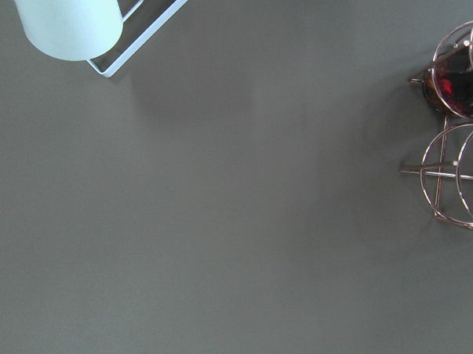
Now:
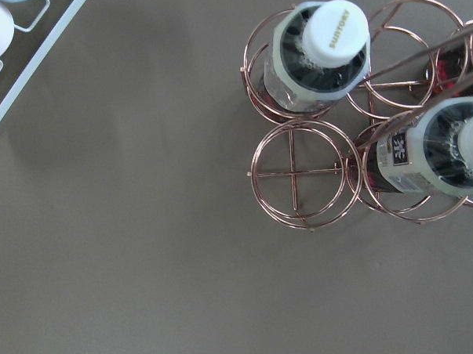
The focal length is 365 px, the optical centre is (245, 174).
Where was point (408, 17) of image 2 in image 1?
out of view
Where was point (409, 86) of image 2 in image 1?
out of view
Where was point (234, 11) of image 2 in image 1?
out of view
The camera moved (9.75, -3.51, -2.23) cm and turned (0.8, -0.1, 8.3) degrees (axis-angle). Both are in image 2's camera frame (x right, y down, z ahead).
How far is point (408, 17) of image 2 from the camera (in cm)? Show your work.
Match in image 1: out of view, so can't triangulate
Depth ≈ 38.1 cm
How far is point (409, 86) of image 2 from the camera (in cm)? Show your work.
Match in image 1: out of view, so can't triangulate
Depth ≈ 38.0 cm
